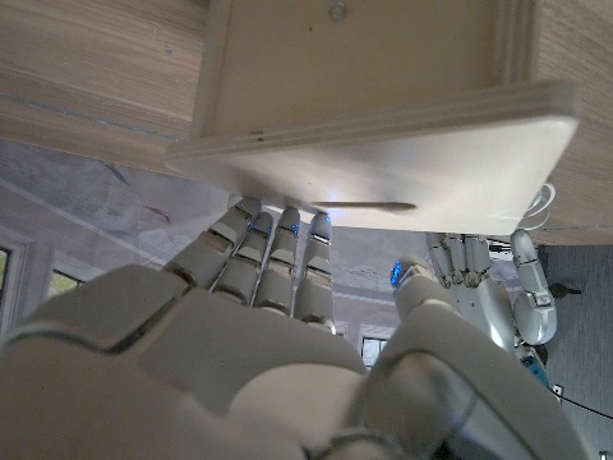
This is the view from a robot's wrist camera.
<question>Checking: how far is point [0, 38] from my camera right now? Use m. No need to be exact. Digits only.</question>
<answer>0.26</answer>
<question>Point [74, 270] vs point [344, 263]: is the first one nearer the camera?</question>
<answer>Yes</answer>
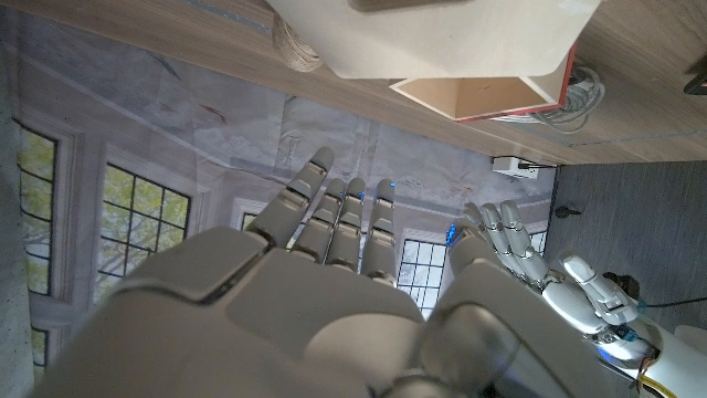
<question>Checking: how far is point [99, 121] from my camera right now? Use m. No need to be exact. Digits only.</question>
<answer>0.55</answer>
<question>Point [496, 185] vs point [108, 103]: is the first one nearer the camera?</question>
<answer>No</answer>
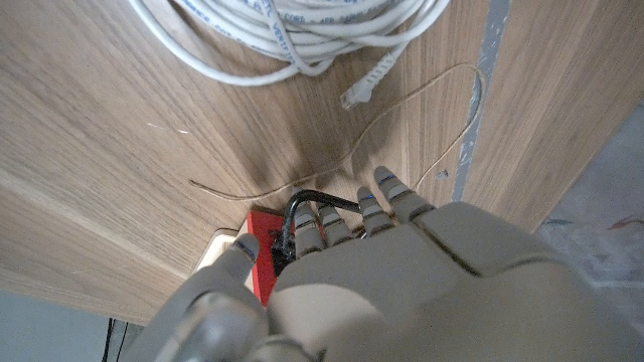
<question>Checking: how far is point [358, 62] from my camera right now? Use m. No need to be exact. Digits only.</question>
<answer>0.16</answer>
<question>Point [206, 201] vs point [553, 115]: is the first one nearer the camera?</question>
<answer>Yes</answer>
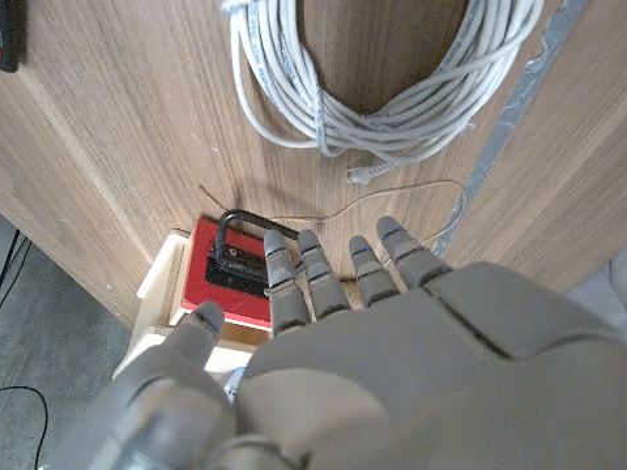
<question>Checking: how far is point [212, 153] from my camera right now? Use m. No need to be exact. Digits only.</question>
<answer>0.25</answer>
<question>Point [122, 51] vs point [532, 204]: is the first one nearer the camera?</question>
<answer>Yes</answer>
